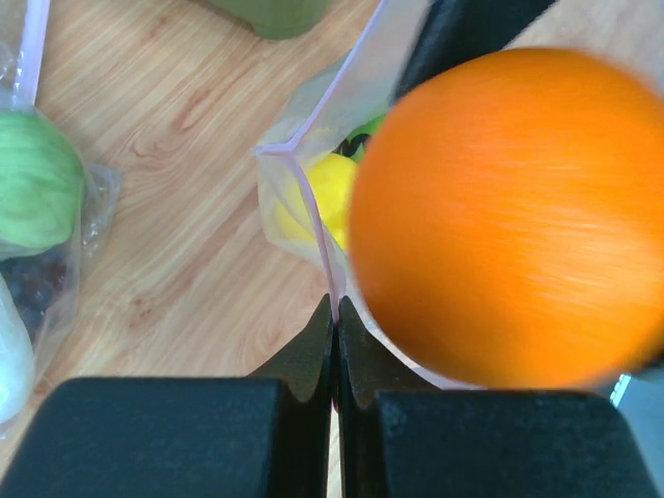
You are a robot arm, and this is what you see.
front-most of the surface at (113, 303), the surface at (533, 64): the surface at (533, 64)
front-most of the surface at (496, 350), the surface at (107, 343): the surface at (496, 350)
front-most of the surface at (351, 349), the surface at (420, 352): the surface at (420, 352)
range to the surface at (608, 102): 61 mm
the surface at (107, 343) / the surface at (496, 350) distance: 339 mm
